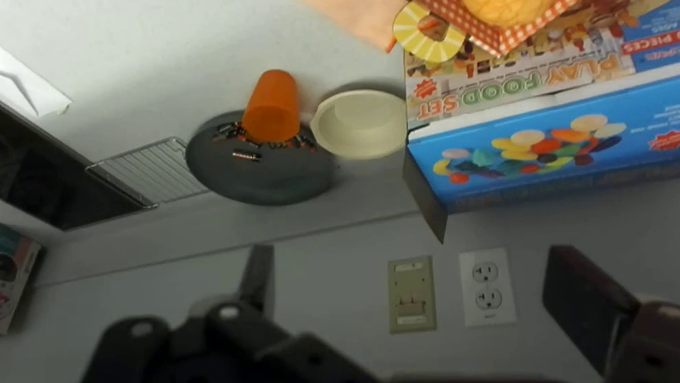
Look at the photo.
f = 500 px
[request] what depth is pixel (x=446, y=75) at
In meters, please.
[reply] Estimated at 0.585 m.
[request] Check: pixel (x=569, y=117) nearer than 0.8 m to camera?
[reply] yep
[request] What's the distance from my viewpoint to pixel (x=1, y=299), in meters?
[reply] It's about 1.144 m away.
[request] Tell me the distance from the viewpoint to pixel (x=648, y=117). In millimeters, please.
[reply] 514 mm.
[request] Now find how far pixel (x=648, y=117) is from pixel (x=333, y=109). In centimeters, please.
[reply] 41.1 cm or so.
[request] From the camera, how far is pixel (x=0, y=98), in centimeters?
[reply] That's 78.7 cm.
